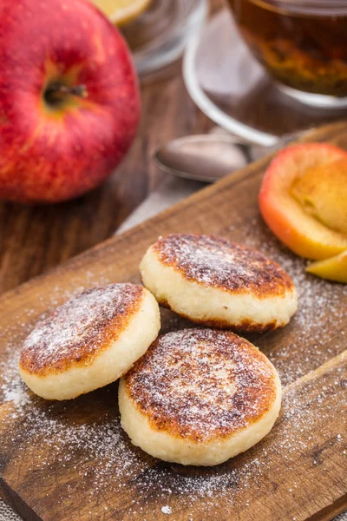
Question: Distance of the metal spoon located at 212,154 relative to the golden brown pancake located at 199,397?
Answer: 0.192 metres

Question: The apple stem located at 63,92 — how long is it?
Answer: 0.020 metres

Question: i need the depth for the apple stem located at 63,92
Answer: 0.522 metres

